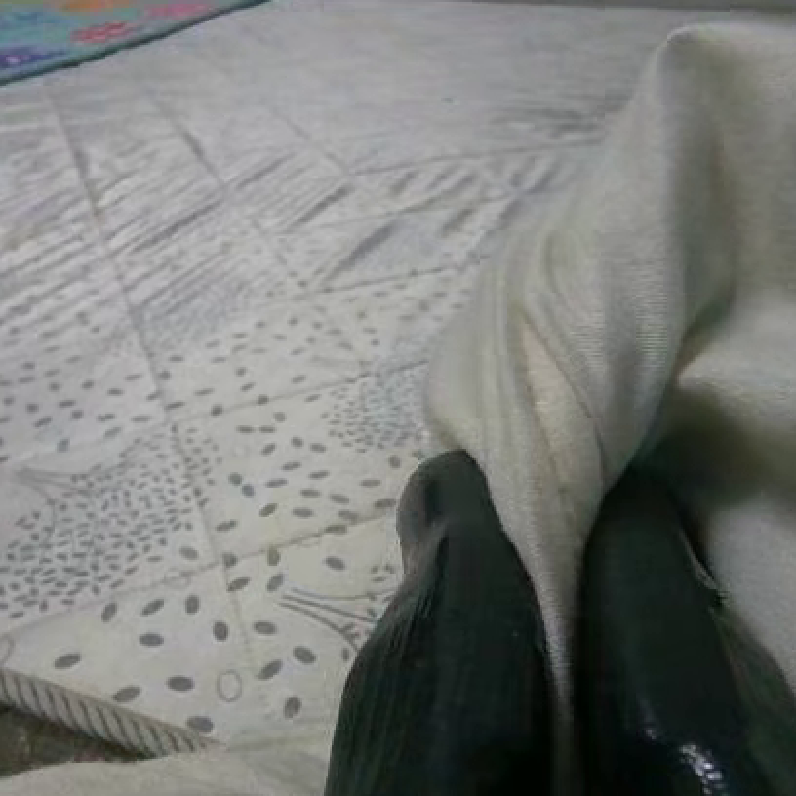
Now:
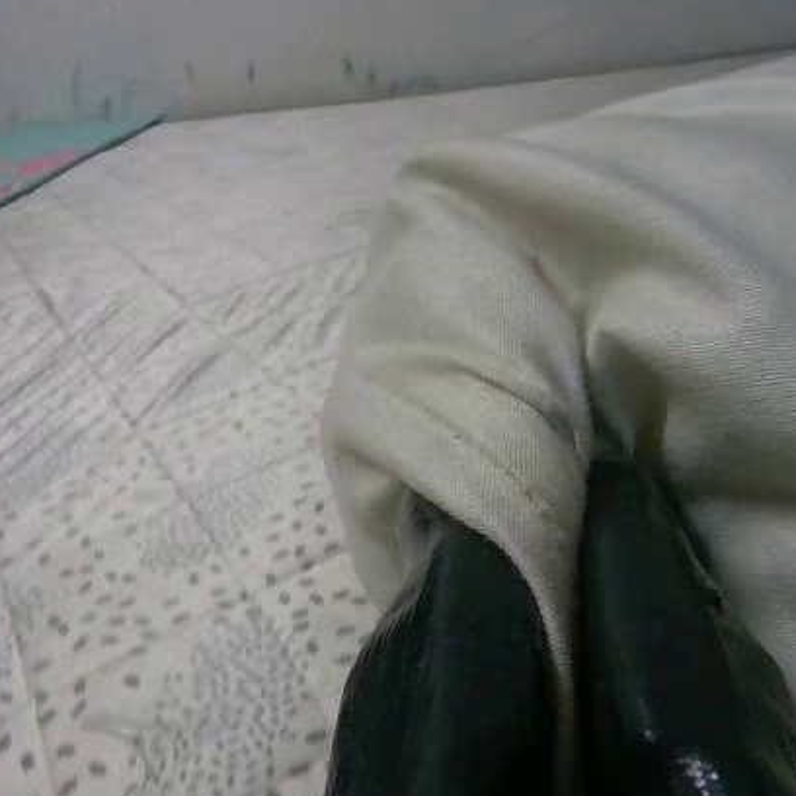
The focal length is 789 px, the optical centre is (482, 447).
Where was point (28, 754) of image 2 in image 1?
[220, 621]
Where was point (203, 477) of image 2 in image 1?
[391, 353]
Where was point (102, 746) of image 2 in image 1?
[307, 630]
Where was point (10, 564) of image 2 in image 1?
[180, 409]
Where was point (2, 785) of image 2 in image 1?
[194, 651]
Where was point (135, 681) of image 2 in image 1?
[338, 564]
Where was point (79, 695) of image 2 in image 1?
[273, 566]
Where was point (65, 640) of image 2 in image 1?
[250, 503]
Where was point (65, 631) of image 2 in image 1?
[249, 492]
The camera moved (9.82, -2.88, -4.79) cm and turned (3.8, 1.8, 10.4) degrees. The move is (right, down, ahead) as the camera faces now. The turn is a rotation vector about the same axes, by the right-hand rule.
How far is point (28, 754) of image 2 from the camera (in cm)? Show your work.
Same point in image 1: (220, 621)
Lens distortion: small
Without the rotation = (220, 621) rotated by (-3.8, -1.8, -10.4) degrees = (229, 727)
Shift in x = 229 - 28 = 201 px
Pixels from centre = 229 - 482 = -253 px
Depth = (focal length * move right - pixels from centre * move ahead) / shift = (789 * 9.82 - (-253) * (-4.79)) / 201 = (7747.98 - 1211.87) / 201 = 6536.11 / 201 = 32.5 cm
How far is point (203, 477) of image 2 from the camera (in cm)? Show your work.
Same point in image 1: (391, 353)
Lens distortion: small
Without the rotation = (391, 353) rotated by (-3.8, -1.8, -10.4) degrees = (356, 425)
Shift in x = 356 - 203 = 153 px
Pixels from centre = 356 - 482 = -126 px
Depth = (focal length * move right - pixels from centre * move ahead) / shift = (789 * 9.82 - (-126) * (-4.79)) / 153 = (7747.98 - 603.54) / 153 = 7144.44 / 153 = 46.7 cm
